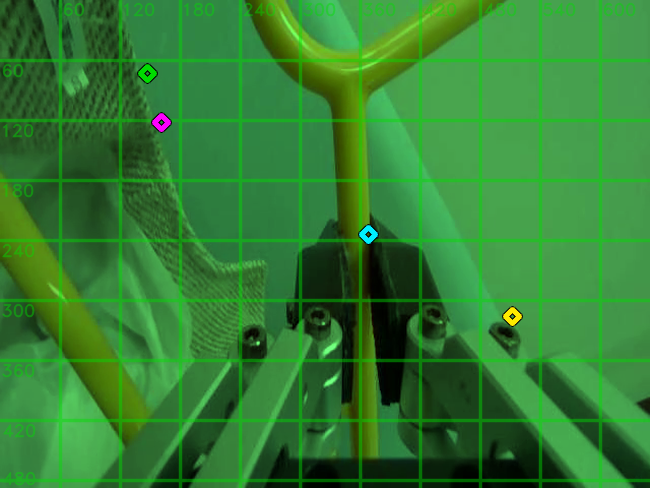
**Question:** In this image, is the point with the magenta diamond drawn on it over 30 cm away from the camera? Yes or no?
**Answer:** Yes

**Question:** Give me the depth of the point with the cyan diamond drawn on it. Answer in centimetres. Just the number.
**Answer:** 12.6

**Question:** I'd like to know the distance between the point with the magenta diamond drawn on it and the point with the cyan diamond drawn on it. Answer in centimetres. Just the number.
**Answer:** 52.9

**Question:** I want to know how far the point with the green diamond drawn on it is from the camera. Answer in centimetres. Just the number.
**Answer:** 53.1

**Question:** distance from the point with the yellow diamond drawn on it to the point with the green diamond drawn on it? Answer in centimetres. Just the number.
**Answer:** 76.4

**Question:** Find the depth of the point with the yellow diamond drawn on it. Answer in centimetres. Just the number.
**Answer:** 68.0

